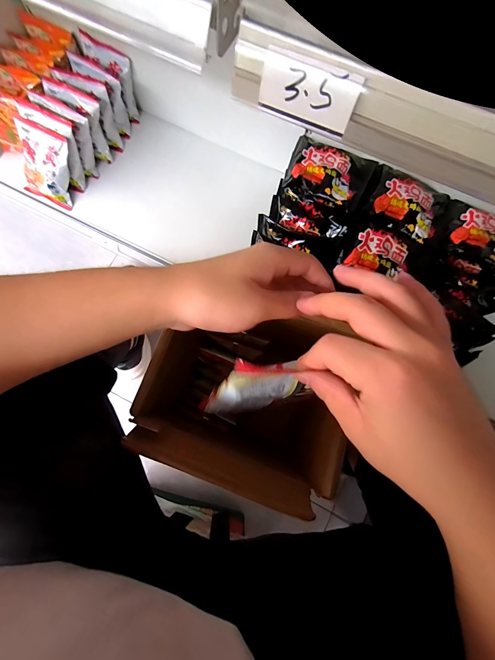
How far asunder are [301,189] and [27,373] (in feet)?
1.865

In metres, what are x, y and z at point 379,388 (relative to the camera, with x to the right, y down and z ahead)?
(0.070, 0.031, 0.156)

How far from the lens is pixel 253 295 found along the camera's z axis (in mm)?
209

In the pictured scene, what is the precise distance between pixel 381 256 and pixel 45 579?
61.1cm

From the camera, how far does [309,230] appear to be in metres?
0.603

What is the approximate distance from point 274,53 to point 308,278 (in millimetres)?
158

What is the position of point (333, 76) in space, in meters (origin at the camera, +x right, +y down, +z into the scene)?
(0.057, -0.168, 0.196)

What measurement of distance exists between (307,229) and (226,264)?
43.6 centimetres

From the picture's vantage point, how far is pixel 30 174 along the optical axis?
0.680 m

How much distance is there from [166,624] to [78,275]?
31.4 centimetres

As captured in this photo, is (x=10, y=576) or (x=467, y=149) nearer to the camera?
(x=467, y=149)

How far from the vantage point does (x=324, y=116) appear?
0.213m

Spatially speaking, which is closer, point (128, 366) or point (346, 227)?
point (346, 227)

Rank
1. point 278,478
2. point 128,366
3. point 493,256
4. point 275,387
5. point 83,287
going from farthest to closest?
point 128,366, point 493,256, point 278,478, point 275,387, point 83,287

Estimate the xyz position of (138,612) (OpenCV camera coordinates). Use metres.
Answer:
(-0.099, 0.256, 0.268)

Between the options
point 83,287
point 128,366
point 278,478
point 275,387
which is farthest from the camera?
point 128,366

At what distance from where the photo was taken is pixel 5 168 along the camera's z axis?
74.4cm

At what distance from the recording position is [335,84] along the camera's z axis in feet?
0.652

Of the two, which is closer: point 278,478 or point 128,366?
point 278,478

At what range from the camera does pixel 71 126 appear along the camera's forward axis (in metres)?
0.612

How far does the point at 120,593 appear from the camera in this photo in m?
0.283

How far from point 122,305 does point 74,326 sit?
0.035 meters

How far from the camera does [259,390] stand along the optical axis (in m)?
0.228
